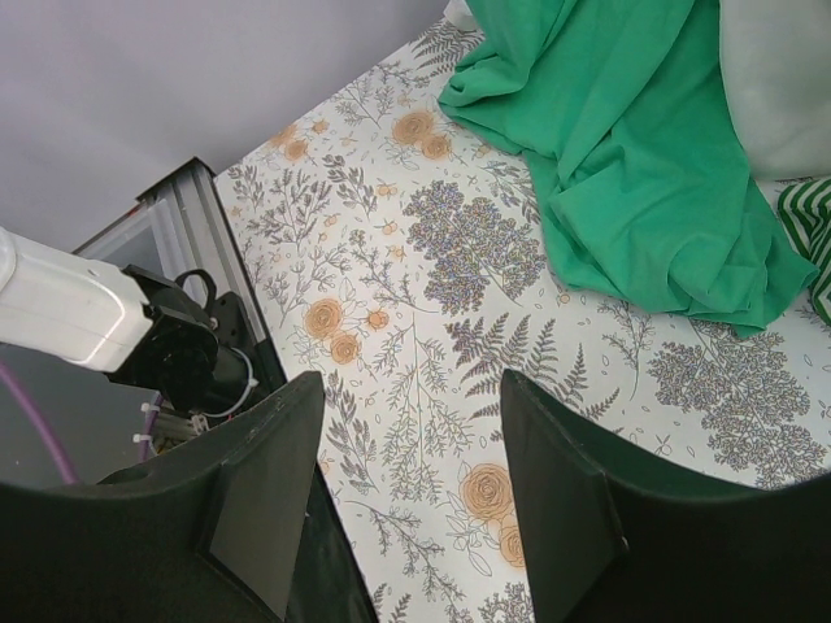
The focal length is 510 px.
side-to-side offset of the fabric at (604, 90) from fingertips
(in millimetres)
143 millimetres right.
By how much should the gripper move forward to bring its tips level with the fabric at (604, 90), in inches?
Around 11.7 inches.
